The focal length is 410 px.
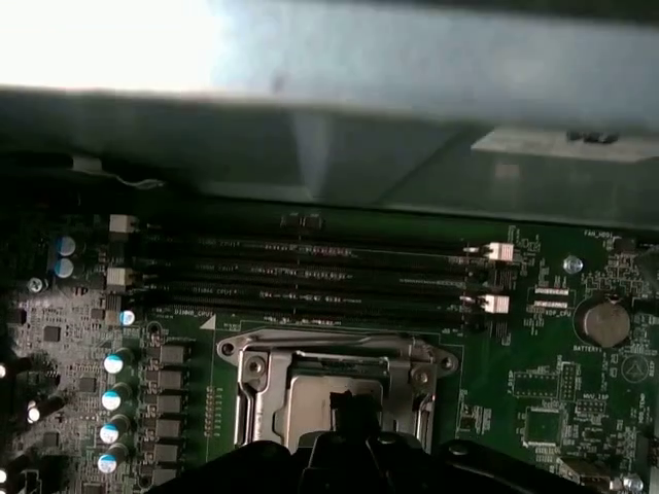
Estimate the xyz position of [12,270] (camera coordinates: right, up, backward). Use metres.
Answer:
(-0.135, -0.007, -0.171)

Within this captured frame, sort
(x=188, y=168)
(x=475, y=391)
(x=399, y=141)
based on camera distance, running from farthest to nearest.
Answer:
(x=475, y=391) → (x=188, y=168) → (x=399, y=141)

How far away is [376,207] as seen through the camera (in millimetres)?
175

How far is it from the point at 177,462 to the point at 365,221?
13.0cm

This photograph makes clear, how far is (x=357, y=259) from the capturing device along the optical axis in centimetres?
17.3

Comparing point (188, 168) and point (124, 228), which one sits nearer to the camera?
point (188, 168)

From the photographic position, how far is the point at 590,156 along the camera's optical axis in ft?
0.24

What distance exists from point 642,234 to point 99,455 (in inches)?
9.99

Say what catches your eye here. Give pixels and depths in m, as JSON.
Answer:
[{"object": "green board", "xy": [535, 395], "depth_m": 0.178}]

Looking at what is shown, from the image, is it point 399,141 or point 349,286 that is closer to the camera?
point 399,141

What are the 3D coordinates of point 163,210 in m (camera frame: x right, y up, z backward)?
(-0.070, 0.018, -0.172)

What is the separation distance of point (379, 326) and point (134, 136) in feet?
0.39

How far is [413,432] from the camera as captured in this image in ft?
0.56

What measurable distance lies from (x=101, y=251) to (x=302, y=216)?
0.09 metres

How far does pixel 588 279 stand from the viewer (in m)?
0.18

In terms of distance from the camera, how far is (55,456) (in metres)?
0.17

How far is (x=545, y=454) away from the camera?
0.18 metres

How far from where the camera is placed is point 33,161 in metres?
0.12
